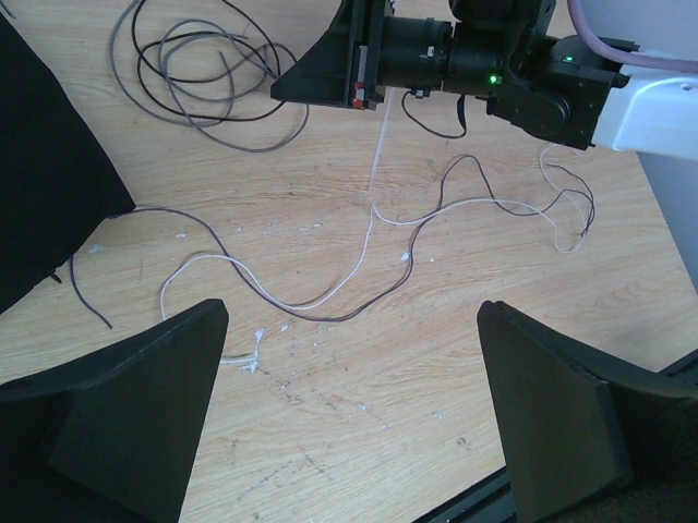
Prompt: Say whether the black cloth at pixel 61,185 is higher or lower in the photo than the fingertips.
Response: Higher

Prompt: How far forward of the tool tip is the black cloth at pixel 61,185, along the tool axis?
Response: Approx. 6.7 in

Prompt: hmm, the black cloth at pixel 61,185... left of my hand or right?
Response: Left

